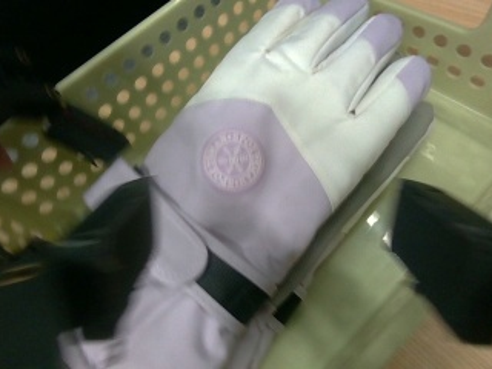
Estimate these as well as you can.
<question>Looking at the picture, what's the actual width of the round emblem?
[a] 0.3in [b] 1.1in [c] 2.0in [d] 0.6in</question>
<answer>b</answer>
